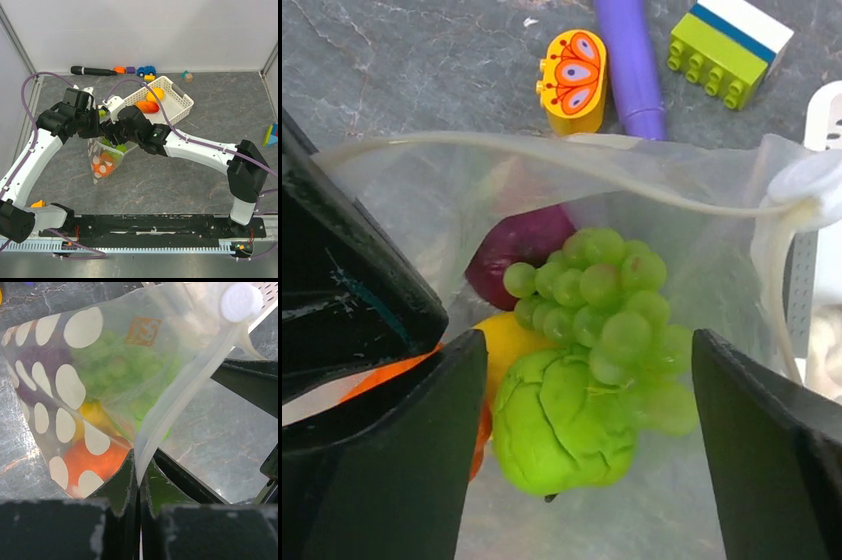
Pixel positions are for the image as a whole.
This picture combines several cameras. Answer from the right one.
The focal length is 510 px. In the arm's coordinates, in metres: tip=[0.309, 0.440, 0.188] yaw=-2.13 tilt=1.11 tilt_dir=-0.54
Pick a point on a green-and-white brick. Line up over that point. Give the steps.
Green-and-white brick: pixel (726, 35)
Where the gripper would land: (595, 352)
Gap right in the picture ≈ 0.081 m
Gap up in the picture ≈ 0.209 m
Picture right, in the arm's axes = (cos(yaw), sin(yaw)) = (cos(-2.13), sin(-2.13)) = (-0.531, -0.848)
Picture up, in the arm's axes = (-sin(yaw), cos(yaw)) = (0.848, -0.531)
Move = gap right × picture right + gap up × picture up = 0.081 × (-0.531, -0.848) + 0.209 × (0.848, -0.531) = (0.134, -0.180) m
New position = tip + move = (0.309, 0.440) + (0.134, -0.180) = (0.443, 0.260) m
Distance to move = √(0.134² + (-0.180)²) = 0.224 m
Already lined up (within 0.02 m)? 0.224 ≥ 0.02, so no
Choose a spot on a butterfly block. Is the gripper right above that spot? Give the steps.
Butterfly block: pixel (572, 76)
Where the gripper would land: (595, 352)
Gap right in the picture ≈ -0.018 m
Gap up in the picture ≈ 0.183 m
Picture right, in the arm's axes = (cos(yaw), sin(yaw)) = (cos(-2.13), sin(-2.13)) = (-0.531, -0.848)
Picture up, in the arm's axes = (-sin(yaw), cos(yaw)) = (0.848, -0.531)
Move = gap right × picture right + gap up × picture up = -0.018 × (-0.531, -0.848) + 0.183 × (0.848, -0.531) = (0.165, -0.082) m
New position = tip + move = (0.309, 0.440) + (0.165, -0.082) = (0.474, 0.358) m
Distance to move = √(0.165² + (-0.082)²) = 0.184 m
Lined up (within 0.02 m)? 0.184 ≥ 0.02, so no
